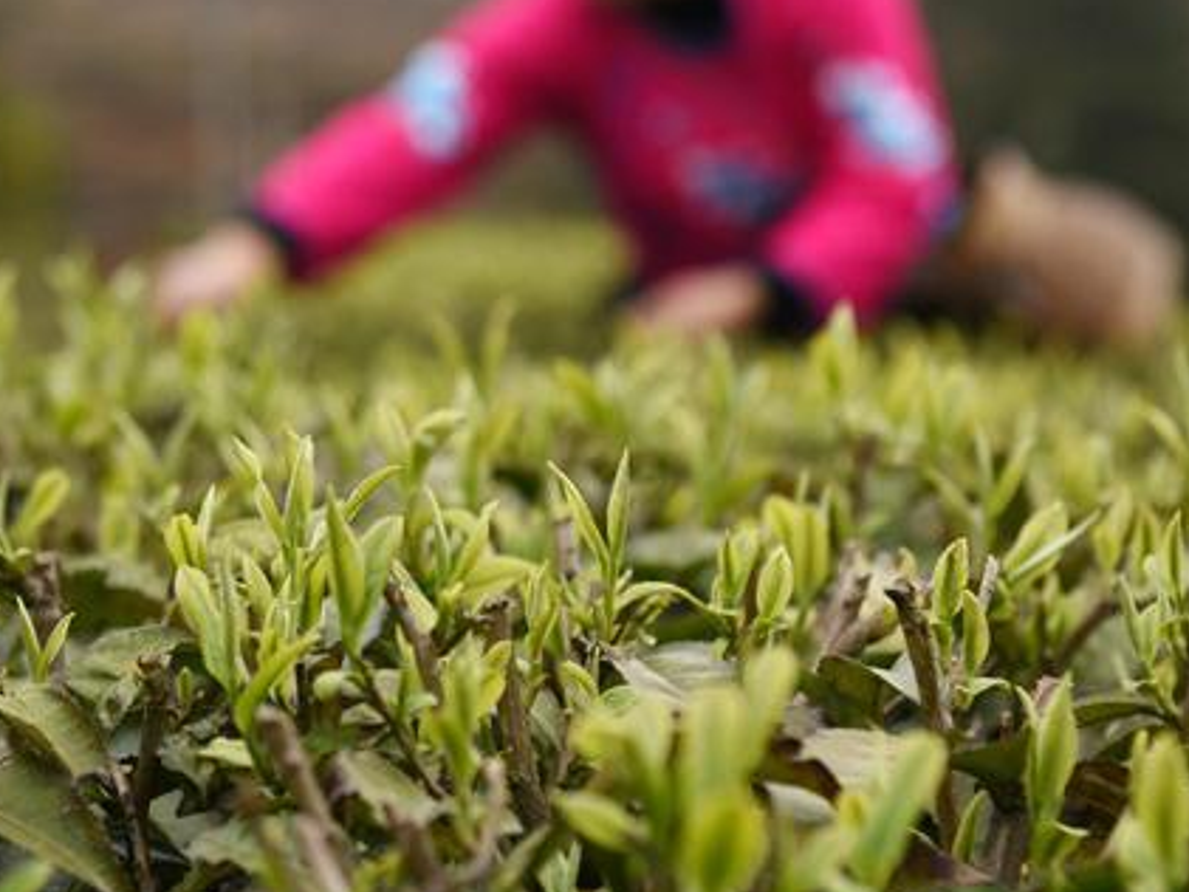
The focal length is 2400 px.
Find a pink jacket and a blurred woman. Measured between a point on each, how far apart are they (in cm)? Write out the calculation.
Pink jacket: pixel (667, 119), depth ≈ 276.4 cm
Blurred woman: pixel (707, 97), depth ≈ 274.1 cm
Gap in the image plane ≈ 4.7 cm
Depth gap = 276.4 - 274.1 = 2.3 cm
Total distance = sqrt(gap in the image plane^2 + depth gap^2) = sqrt(4.7^2 + 2.3^2) = 5.2 cm
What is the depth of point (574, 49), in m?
2.764
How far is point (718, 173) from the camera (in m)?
2.772
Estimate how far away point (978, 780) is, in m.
1.095
